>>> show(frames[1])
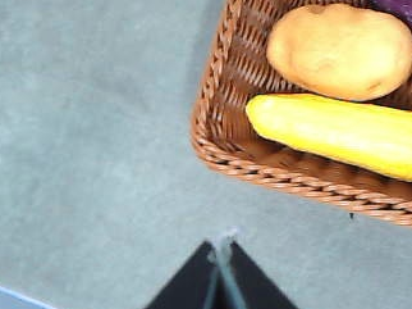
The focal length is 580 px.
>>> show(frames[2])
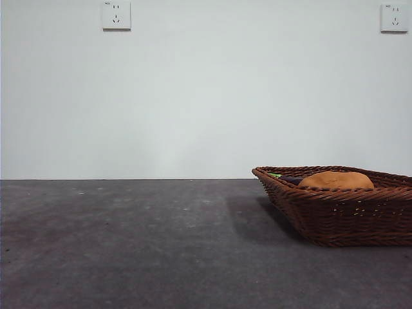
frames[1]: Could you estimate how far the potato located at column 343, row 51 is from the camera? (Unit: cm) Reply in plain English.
Measured from the camera, the potato located at column 343, row 51 is 34.0 centimeters away.
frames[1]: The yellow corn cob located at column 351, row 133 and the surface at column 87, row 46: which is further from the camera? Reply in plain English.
Seen from the camera, of the yellow corn cob located at column 351, row 133 and the surface at column 87, row 46 the further one is the surface at column 87, row 46.
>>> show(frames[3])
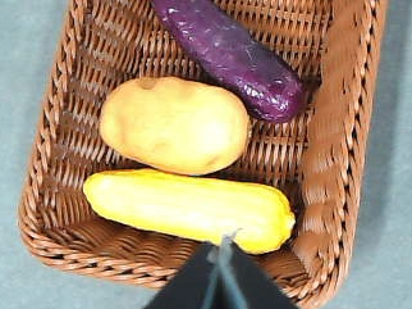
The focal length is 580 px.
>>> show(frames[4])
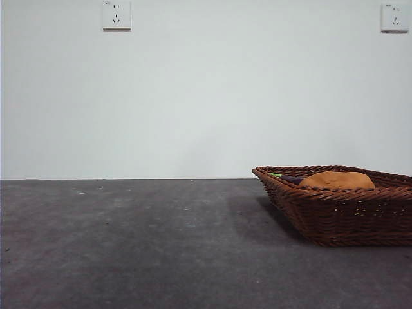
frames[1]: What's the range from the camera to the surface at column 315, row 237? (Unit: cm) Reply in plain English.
Measured from the camera, the surface at column 315, row 237 is 39.5 centimeters away.
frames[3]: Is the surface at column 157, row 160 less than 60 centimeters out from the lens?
yes
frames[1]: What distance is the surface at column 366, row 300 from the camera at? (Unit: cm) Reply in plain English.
Along the camera's viewing axis, the surface at column 366, row 300 is 37.5 centimeters out.
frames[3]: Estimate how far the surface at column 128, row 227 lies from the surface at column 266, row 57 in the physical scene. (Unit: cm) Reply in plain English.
The distance separating the surface at column 266, row 57 and the surface at column 128, row 227 is roughly 14.0 centimeters.
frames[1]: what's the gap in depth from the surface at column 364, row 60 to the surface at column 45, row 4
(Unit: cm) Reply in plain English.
The camera's distance to the surface at column 45, row 4 is greater than its distance to the surface at column 364, row 60 by 17.8 centimeters.
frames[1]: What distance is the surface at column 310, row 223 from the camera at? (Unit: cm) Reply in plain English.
The surface at column 310, row 223 appears at a camera distance of 39.8 centimeters.
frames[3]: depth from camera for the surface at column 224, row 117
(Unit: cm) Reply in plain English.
The camera's distance to the surface at column 224, row 117 comes out to 32.9 centimeters.
